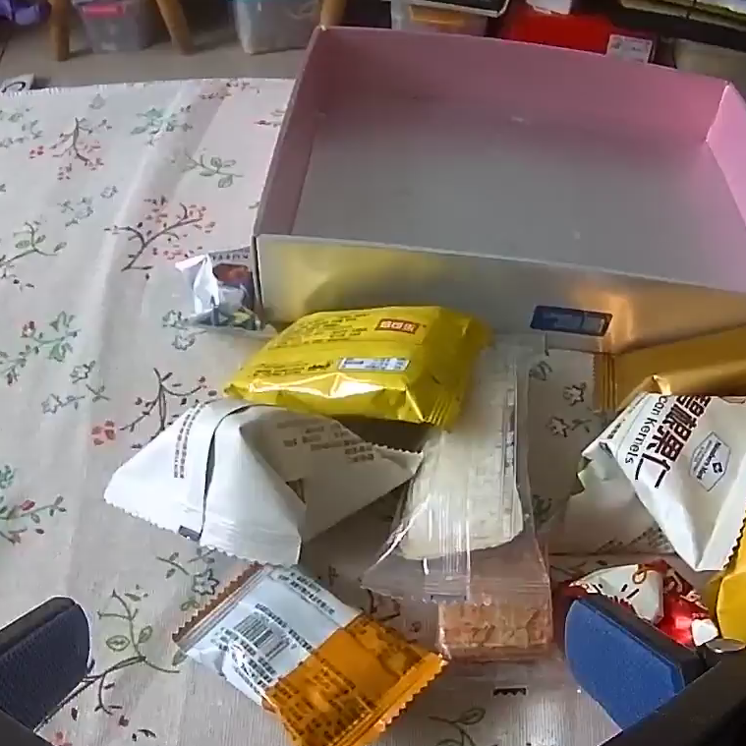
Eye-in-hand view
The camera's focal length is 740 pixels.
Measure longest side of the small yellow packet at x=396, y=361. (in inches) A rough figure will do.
3 inches
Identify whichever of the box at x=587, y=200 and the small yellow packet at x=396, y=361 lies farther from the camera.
The box
